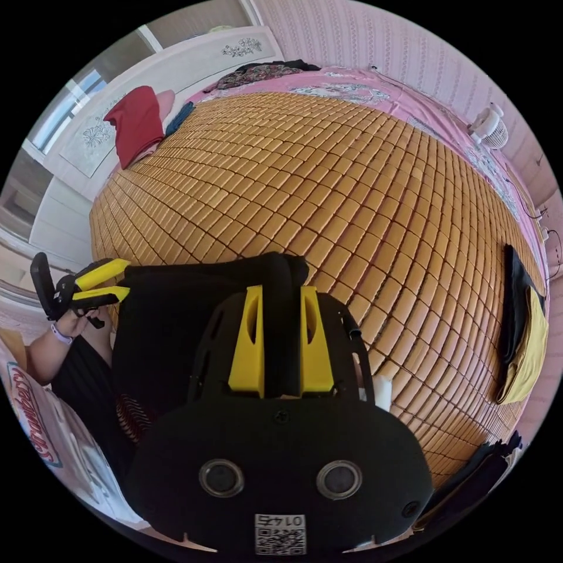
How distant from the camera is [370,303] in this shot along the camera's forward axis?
0.628 feet

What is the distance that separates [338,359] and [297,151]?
0.37 metres

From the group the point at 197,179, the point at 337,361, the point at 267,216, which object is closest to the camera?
the point at 337,361

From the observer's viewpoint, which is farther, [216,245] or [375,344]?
[216,245]

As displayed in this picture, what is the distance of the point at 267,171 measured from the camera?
26.9 centimetres

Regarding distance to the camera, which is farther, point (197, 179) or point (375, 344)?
point (197, 179)

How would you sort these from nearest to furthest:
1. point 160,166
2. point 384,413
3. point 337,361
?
1. point 384,413
2. point 337,361
3. point 160,166

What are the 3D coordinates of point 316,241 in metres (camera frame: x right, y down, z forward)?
(0.048, -0.062, 0.223)

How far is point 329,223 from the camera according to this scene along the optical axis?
0.740 ft

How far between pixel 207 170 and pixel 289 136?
204mm

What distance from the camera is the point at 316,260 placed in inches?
8.51

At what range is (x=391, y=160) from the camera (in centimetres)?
23.2

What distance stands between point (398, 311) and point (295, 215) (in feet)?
0.66

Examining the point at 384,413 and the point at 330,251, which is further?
the point at 330,251

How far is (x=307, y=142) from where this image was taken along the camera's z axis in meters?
0.27

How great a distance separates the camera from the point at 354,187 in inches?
9.15

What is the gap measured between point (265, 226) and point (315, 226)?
0.247ft

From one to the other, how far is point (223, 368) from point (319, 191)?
10.78 inches

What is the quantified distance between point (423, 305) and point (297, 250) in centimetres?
19.5

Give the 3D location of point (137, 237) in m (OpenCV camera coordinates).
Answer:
(-0.349, -0.116, 0.295)

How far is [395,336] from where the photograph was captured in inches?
6.91

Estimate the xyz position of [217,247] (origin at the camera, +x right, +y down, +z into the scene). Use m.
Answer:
(-0.102, -0.061, 0.246)

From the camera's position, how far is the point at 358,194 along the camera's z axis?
228 millimetres
